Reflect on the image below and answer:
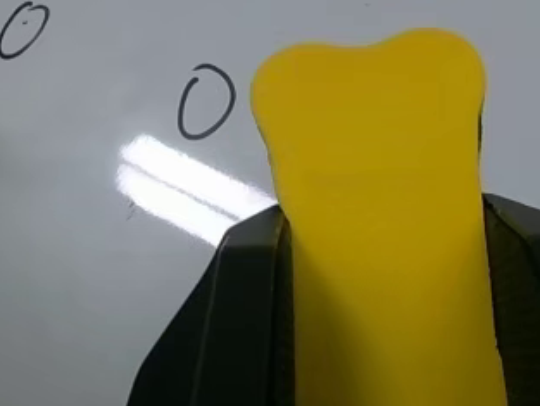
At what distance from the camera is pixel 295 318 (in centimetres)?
9.4

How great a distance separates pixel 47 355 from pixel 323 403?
0.386 feet

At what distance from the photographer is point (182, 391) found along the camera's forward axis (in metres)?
0.066

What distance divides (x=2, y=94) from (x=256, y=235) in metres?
0.161

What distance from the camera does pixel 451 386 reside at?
88 mm

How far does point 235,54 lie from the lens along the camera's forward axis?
0.677 feet

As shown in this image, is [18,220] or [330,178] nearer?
[330,178]

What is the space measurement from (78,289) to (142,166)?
3.8 cm

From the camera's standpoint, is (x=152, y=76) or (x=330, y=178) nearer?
(x=330, y=178)

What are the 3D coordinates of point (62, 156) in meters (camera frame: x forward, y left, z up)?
(0.208, 0.062, 0.014)

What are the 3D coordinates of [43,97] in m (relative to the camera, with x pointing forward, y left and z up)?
(0.216, 0.070, 0.033)

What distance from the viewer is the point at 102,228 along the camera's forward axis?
19.7 cm

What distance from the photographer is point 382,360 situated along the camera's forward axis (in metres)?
0.090

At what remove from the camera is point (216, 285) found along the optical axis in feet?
0.255

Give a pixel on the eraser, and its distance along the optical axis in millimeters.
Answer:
[382,253], 92 millimeters

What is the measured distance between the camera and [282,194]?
97 mm

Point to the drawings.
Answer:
(207, 102)

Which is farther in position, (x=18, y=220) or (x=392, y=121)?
(x=18, y=220)
